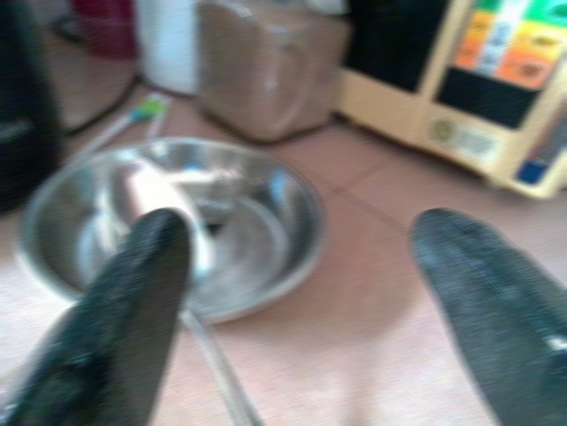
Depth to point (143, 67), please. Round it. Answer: About 40 cm.
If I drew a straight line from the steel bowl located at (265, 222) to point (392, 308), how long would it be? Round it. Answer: roughly 10 cm
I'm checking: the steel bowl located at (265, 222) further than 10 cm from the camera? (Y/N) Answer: Y
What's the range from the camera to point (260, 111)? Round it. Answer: I'd estimate 31 cm.
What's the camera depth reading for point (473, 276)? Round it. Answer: Around 7 cm.
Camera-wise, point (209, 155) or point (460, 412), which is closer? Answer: Should be point (460, 412).
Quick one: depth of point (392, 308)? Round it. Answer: Somewhere near 22 cm.
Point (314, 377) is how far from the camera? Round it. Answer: 18 cm, roughly.
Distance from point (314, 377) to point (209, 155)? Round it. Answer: approx 17 cm
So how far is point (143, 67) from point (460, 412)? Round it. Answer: approx 42 cm
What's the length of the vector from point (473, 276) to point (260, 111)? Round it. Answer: That's roughly 26 cm.
